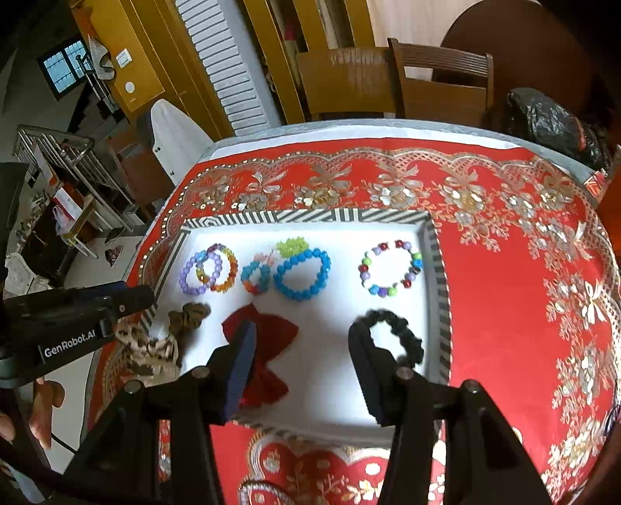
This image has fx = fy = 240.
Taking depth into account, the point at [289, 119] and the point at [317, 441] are 110.0cm apart.
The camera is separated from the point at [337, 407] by 18.2cm.
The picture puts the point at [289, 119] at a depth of 91.5cm.
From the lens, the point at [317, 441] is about 14.2cm away.
